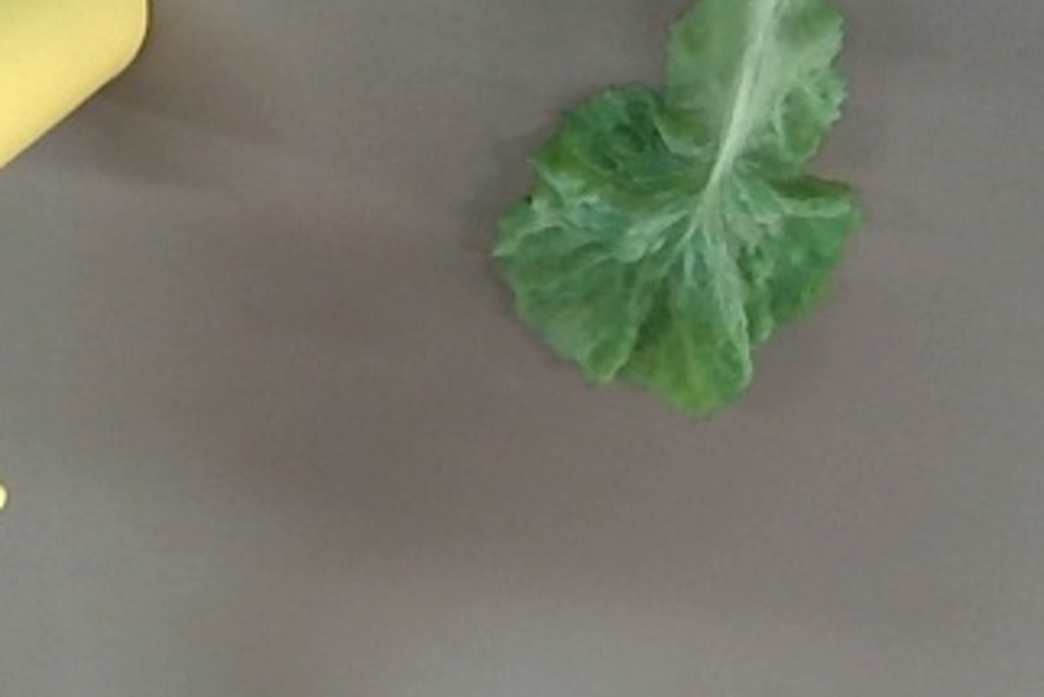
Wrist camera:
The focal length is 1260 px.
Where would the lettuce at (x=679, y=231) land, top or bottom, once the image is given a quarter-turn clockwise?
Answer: bottom
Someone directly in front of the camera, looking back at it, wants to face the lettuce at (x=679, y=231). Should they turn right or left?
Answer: left
